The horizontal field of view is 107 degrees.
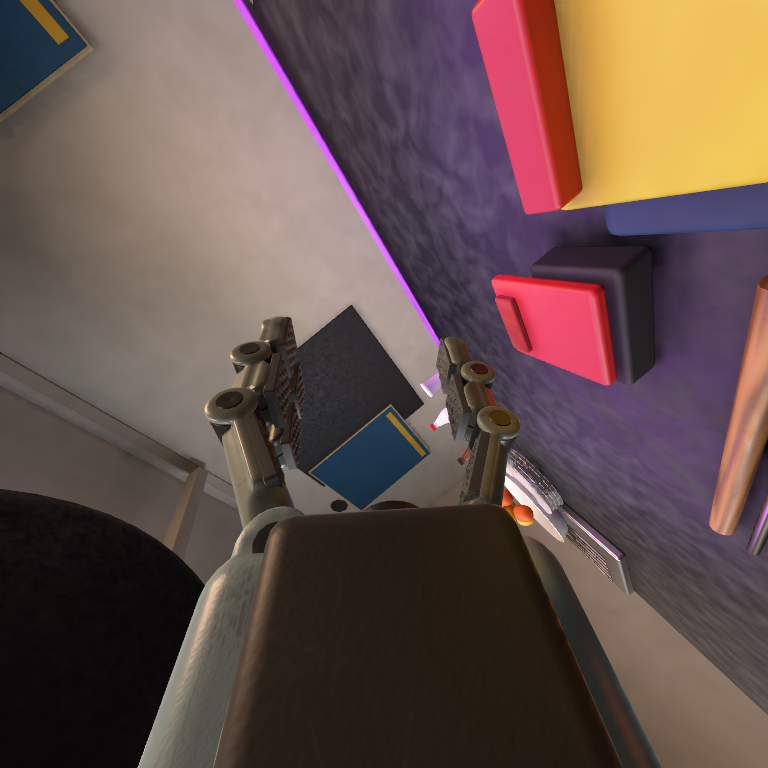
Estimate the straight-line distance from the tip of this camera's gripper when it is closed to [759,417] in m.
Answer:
0.345

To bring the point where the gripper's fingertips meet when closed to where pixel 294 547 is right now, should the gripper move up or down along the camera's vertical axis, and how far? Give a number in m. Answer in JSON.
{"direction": "down", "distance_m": 0.031}

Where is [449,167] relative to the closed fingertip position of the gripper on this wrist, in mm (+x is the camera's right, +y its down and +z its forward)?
(94, -275, 227)

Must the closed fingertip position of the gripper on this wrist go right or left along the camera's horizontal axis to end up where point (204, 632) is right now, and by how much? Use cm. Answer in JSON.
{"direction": "left", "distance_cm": 2.0}

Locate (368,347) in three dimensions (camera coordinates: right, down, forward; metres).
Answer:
(-0.179, -0.422, 3.239)

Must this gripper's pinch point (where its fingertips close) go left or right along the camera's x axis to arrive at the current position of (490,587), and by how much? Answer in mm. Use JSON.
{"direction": "right", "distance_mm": 18}

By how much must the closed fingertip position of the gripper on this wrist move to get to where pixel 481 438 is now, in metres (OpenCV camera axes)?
(0.040, 0.031, -0.051)

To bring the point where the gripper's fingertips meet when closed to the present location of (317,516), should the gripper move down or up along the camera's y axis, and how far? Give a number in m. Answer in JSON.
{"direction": "down", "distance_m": 0.029}

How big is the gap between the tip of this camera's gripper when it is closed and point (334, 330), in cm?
297.8

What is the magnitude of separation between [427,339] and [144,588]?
313.7cm

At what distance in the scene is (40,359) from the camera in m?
2.300

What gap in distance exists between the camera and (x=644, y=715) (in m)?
2.429

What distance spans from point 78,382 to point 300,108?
317.5cm

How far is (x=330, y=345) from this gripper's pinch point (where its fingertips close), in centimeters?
301.2

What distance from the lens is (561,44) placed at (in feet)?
0.379

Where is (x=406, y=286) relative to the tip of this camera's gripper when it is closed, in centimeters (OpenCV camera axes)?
(7.1, -26.3, 64.6)

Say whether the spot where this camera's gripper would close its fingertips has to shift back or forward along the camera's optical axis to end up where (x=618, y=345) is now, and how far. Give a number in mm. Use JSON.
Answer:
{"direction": "forward", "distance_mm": 142}

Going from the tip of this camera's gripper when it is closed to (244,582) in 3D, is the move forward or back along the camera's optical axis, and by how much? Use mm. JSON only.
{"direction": "back", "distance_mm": 98}

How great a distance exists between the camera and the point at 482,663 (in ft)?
0.081

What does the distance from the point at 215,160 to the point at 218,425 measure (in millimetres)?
3018
